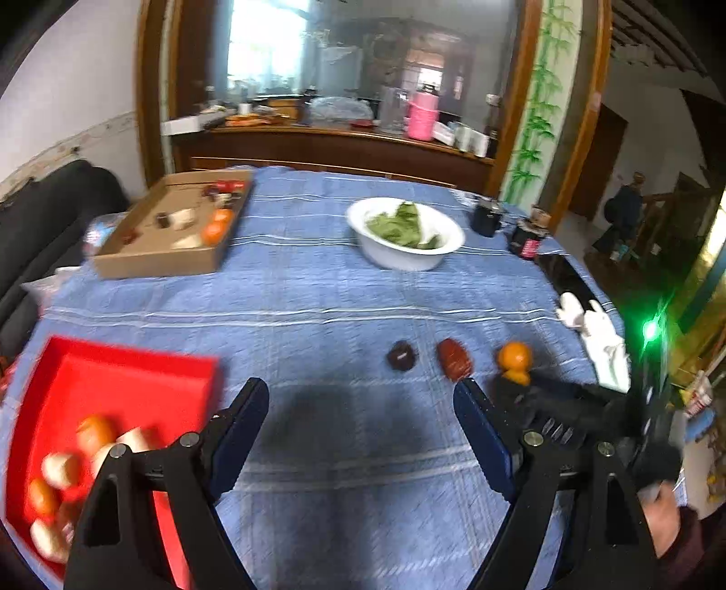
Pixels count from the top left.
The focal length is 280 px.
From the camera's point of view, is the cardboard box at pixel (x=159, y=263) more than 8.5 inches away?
Yes
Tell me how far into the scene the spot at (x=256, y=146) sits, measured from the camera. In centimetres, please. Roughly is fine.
Roughly 74 centimetres from the viewpoint.
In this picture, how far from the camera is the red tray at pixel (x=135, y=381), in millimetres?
Somewhere near 187 millimetres.
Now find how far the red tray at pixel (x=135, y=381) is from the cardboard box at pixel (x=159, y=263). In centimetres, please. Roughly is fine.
The distance is about 16 centimetres.
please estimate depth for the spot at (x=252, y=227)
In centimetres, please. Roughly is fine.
Depth: 39 centimetres.
